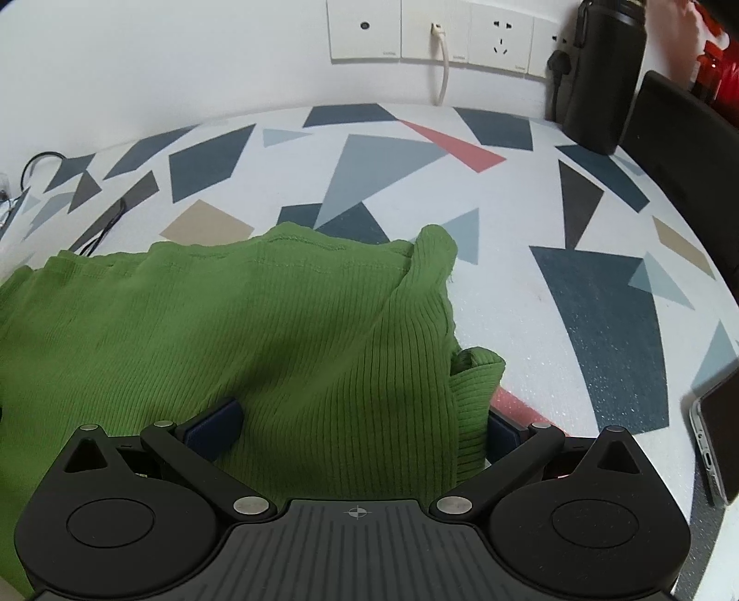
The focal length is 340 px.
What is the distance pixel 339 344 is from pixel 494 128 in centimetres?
33.3

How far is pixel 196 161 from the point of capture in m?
0.31

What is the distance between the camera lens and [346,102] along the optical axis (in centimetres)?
38.1

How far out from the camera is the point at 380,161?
28.3cm

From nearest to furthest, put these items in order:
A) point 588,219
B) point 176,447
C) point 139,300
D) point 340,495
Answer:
point 176,447, point 340,495, point 139,300, point 588,219

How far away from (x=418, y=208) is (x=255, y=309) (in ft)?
0.47

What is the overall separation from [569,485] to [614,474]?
13mm

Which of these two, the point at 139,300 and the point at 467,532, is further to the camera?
the point at 139,300

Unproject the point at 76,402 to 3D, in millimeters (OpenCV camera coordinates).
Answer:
(-161, 47, 151)

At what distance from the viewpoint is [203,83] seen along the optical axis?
34.3 cm

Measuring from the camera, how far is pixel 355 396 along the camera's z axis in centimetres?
12.5

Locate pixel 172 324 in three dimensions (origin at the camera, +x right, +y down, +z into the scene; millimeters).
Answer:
(-104, 1, 181)

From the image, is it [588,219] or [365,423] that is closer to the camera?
[365,423]

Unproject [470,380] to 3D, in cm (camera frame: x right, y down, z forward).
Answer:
(4.3, 2.1, 12.2)

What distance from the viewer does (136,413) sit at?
139 millimetres

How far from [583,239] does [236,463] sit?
0.27 metres

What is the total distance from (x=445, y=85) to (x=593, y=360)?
354mm

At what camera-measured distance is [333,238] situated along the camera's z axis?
8.51 inches

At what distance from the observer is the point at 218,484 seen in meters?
0.06

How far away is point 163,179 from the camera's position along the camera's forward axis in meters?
0.30

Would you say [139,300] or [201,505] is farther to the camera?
[139,300]

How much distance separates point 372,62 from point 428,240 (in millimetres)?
316

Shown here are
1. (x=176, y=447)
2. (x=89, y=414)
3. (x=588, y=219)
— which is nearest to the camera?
(x=176, y=447)
